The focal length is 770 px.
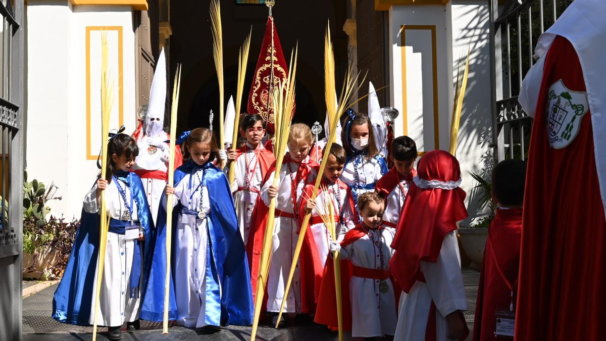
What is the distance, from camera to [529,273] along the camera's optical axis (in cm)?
270

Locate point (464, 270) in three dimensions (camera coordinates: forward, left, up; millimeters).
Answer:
(8164, -1717, -1061)

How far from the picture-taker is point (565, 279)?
254cm

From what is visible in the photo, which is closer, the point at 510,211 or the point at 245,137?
the point at 510,211

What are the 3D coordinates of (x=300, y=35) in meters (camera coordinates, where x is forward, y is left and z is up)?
(16.84, 0.05, 2.96)

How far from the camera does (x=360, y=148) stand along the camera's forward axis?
5570 mm

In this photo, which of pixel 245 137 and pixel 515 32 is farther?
pixel 515 32

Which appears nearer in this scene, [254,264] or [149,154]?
[254,264]

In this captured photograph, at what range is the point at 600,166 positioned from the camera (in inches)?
93.0

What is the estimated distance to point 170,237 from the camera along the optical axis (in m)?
4.45

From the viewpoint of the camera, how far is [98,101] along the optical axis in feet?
28.7

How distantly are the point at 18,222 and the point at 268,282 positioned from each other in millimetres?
1757

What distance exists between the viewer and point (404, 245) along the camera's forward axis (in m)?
3.75

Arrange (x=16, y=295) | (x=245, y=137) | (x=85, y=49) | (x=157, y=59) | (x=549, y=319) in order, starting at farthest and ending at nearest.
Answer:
(x=157, y=59) > (x=85, y=49) > (x=245, y=137) > (x=16, y=295) > (x=549, y=319)

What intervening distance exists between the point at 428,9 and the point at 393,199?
4560 millimetres

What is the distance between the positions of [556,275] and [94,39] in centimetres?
729

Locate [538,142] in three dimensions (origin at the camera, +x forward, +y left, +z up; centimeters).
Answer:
(272, -83, 10)

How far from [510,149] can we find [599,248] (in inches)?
152

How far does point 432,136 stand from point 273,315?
13.7 ft

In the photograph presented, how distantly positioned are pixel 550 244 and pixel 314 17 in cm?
1460

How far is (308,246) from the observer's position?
17.7 ft

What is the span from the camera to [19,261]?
194 inches

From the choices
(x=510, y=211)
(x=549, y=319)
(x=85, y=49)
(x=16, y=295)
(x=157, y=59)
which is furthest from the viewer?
(x=157, y=59)
